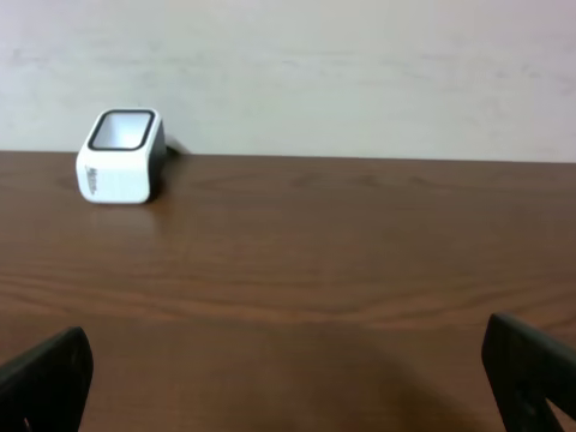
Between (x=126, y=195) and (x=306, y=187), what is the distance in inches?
8.88

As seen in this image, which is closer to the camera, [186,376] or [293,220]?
[186,376]

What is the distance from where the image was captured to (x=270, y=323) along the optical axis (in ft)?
1.05

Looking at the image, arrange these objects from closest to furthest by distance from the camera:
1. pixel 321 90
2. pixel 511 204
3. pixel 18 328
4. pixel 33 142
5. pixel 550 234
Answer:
pixel 18 328 → pixel 550 234 → pixel 511 204 → pixel 321 90 → pixel 33 142

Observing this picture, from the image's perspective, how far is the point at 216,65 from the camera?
1.718 ft

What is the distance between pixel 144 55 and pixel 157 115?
9.8cm

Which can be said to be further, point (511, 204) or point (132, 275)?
point (511, 204)

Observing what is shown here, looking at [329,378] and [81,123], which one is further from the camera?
[81,123]

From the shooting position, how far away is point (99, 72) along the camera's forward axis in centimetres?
53.4

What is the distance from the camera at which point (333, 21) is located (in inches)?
19.29

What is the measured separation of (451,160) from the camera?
589 mm

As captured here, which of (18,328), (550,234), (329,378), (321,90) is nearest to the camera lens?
(329,378)

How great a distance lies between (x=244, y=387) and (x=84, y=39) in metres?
0.49

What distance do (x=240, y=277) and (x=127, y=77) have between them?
0.35m

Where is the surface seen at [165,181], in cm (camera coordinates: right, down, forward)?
(-16.8, -4.6, 52.6)

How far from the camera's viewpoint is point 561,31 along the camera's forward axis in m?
0.49

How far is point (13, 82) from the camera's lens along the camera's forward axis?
1.792ft

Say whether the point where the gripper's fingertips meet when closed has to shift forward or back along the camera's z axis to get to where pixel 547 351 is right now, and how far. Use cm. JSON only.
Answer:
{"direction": "back", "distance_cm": 2.0}

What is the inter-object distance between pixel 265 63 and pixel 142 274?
0.32 metres

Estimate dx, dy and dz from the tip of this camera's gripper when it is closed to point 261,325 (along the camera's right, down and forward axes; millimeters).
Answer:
(-20, 55, 224)

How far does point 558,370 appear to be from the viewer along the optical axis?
7.1cm

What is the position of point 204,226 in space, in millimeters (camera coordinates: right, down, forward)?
(-94, 12, 439)

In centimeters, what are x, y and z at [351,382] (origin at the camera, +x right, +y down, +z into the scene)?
(4.4, 11.8, 27.6)

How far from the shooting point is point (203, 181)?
528mm

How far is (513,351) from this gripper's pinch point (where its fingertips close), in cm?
5.2

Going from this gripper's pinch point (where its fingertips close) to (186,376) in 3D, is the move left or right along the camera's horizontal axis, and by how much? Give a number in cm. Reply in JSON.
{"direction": "left", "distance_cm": 7.0}

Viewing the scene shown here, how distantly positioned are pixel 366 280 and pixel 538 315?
0.473 feet
